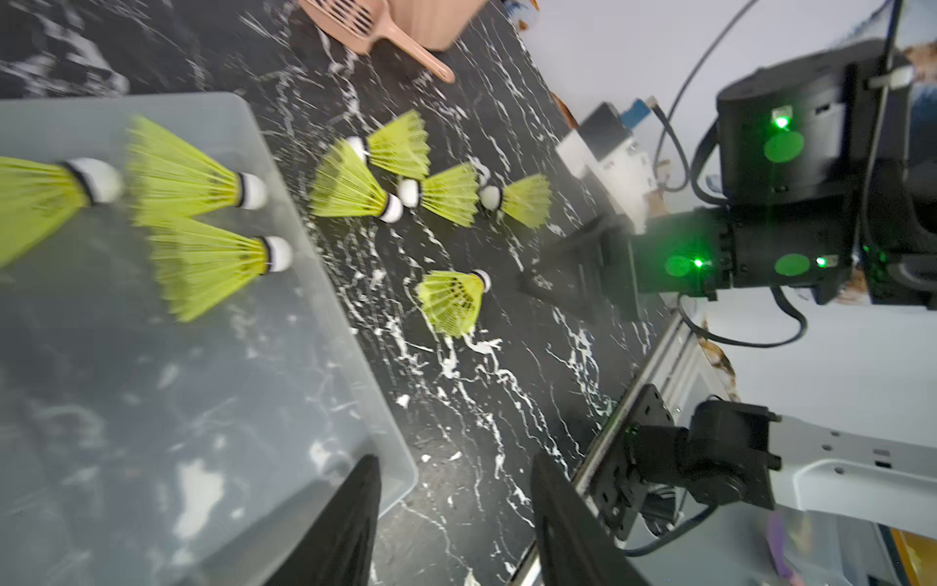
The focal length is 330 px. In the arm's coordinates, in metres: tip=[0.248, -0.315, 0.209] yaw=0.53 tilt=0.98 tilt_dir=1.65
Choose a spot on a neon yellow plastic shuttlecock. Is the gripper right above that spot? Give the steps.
Neon yellow plastic shuttlecock: at (180, 184)
Spot straight below the gripper: (319, 443)
Error right in the picture: about -0.113 m
Error up in the picture: about 0.145 m
Picture right, in the arm's axes = (cos(yaw), sin(yaw)) = (cos(0.53), sin(0.53)) = (0.863, 0.506)
Picture up, in the arm's axes = (-sin(yaw), cos(yaw)) = (-0.506, 0.863)
Move = error right * picture right + error up * picture up = -0.113 * (0.863, 0.506) + 0.145 * (-0.506, 0.863) = (-0.171, 0.068) m
Target = tip + move = (0.248, -0.315) + (-0.171, 0.068) = (0.077, -0.247) m
Length of the move = sqrt((-0.171)^2 + 0.068^2) = 0.184 m
Lined up (within 0.02 m)? 0.184 >= 0.02, so no
